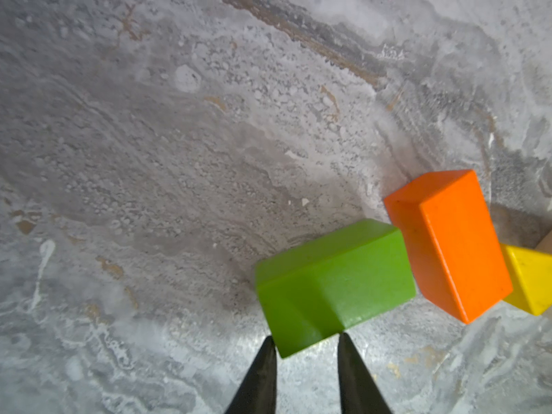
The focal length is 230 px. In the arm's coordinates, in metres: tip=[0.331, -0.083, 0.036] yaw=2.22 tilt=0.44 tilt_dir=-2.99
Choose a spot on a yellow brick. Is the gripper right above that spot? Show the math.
Yellow brick: at (544, 275)
Going straight down, the gripper lands at: (307, 343)
Offset right in the image ≈ 0.113 m
Offset up in the image ≈ 0.021 m
Image right, in the arm's axes = (cos(yaw), sin(yaw)) = (cos(2.22), sin(2.22)) = (-0.605, 0.797)
Image up, in the arm's axes = (-sin(yaw), cos(yaw)) = (-0.797, -0.605)
Move = offset right × image right + offset up × image up = 0.113 × (-0.605, 0.797) + 0.021 × (-0.797, -0.605) = (-0.085, 0.077) m
Target = tip + move = (0.331, -0.083) + (-0.085, 0.077) = (0.246, -0.006) m
Length of the move = √((-0.085)² + 0.077²) = 0.115 m
Lined up (within 0.02 m)? 0.115 ≥ 0.02, so no
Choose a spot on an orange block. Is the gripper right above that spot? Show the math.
Orange block: at (438, 209)
Going straight down, the gripper lands at: (307, 343)
Offset right in the image ≈ 0.051 m
Offset up in the image ≈ 0.051 m
Image right, in the arm's axes = (cos(yaw), sin(yaw)) = (cos(2.22), sin(2.22)) = (-0.605, 0.797)
Image up, in the arm's axes = (-sin(yaw), cos(yaw)) = (-0.797, -0.605)
Move = offset right × image right + offset up × image up = 0.051 × (-0.605, 0.797) + 0.051 × (-0.797, -0.605) = (-0.072, 0.010) m
Target = tip + move = (0.331, -0.083) + (-0.072, 0.010) = (0.259, -0.073) m
Length of the move = √((-0.072)² + 0.010²) = 0.073 m
Lined up (within 0.02 m)? 0.073 ≥ 0.02, so no
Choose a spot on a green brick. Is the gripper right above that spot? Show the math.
Green brick: at (332, 282)
Going straight down, the gripper lands at: (307, 343)
Offset right in the image ≈ 0.008 m
Offset up in the image ≈ 0.025 m
Image right, in the arm's axes = (cos(yaw), sin(yaw)) = (cos(2.22), sin(2.22)) = (-0.605, 0.797)
Image up, in the arm's axes = (-sin(yaw), cos(yaw)) = (-0.797, -0.605)
Move = offset right × image right + offset up × image up = 0.008 × (-0.605, 0.797) + 0.025 × (-0.797, -0.605) = (-0.025, -0.009) m
Target = tip + move = (0.331, -0.083) + (-0.025, -0.009) = (0.306, -0.092) m
Length of the move = √((-0.025)² + (-0.009)²) = 0.027 m
Lined up (within 0.02 m)? 0.027 ≥ 0.02, so no
